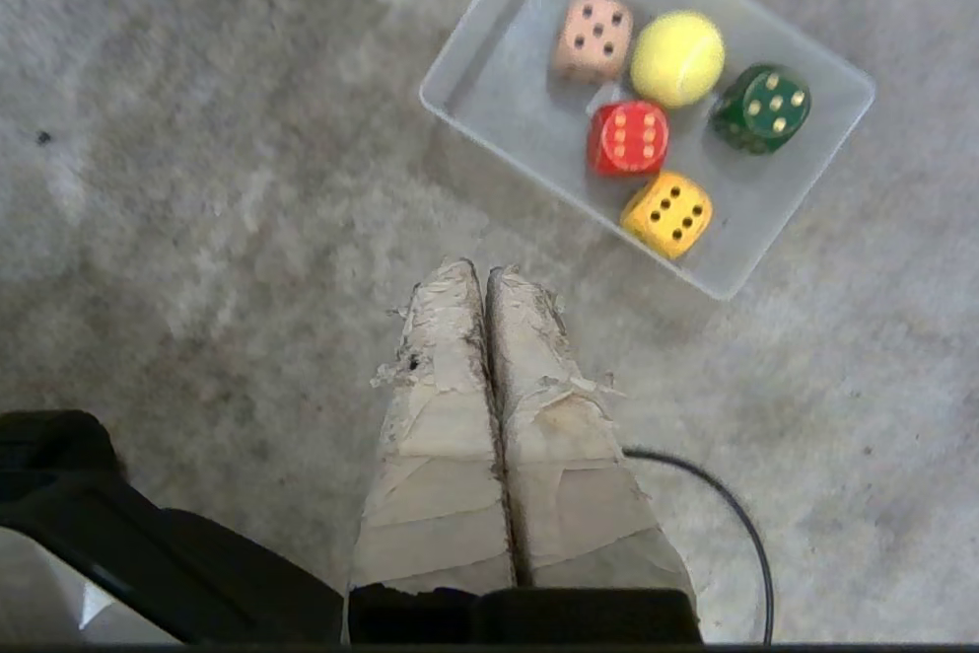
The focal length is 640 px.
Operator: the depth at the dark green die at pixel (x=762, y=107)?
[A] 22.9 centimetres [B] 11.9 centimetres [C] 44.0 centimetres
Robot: C
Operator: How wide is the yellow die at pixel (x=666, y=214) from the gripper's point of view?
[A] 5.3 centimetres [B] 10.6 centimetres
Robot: A
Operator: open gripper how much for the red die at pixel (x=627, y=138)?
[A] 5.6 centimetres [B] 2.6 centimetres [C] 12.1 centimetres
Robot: A
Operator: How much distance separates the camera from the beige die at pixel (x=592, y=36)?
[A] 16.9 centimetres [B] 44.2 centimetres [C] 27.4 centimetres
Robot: B
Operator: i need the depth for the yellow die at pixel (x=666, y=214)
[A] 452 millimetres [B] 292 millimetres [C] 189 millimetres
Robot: A
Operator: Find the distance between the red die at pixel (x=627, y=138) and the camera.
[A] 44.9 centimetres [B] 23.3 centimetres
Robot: A
